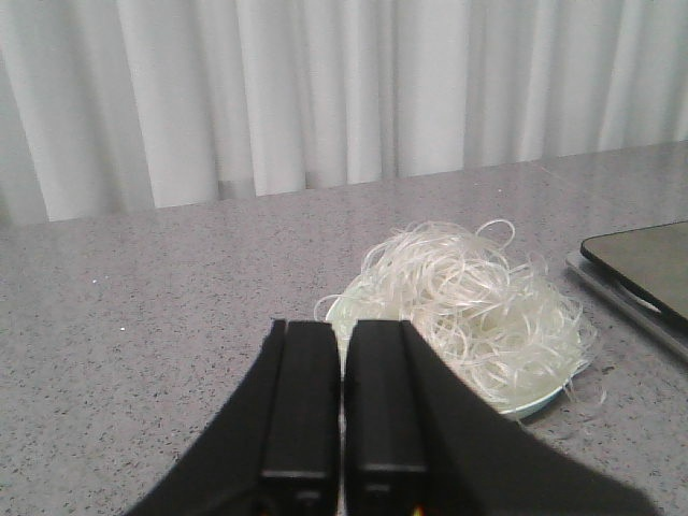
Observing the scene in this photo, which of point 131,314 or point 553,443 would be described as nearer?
point 553,443

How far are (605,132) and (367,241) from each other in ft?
1.532

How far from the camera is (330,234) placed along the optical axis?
23.40 inches

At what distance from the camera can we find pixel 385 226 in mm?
607

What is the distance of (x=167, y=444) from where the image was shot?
33.2 centimetres

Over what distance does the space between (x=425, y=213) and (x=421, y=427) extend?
1.845 feet

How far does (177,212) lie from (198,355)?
0.313 meters

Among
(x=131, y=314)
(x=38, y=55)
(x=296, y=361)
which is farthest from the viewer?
(x=38, y=55)

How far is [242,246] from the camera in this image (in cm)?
57.9

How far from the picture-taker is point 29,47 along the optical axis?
604mm

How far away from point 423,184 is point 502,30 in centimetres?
23.5

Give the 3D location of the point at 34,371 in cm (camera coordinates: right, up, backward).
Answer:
(-23.7, -10.5, -40.6)

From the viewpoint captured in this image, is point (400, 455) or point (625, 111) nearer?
point (400, 455)

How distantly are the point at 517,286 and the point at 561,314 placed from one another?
5.6cm

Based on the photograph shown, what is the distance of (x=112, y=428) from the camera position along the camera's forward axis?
348 millimetres

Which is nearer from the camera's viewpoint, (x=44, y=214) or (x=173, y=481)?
(x=173, y=481)

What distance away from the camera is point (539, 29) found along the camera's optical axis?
71.4 cm

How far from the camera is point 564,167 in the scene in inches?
29.67

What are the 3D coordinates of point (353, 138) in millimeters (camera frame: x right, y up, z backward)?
(11, 132, -722)

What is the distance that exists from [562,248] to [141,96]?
1.680 feet

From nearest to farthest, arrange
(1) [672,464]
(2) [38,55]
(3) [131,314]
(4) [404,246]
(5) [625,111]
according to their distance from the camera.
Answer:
(1) [672,464] < (4) [404,246] < (3) [131,314] < (2) [38,55] < (5) [625,111]

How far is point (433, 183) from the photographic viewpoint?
0.726 metres

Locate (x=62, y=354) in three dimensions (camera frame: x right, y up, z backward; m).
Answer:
(-0.225, -0.096, -0.424)
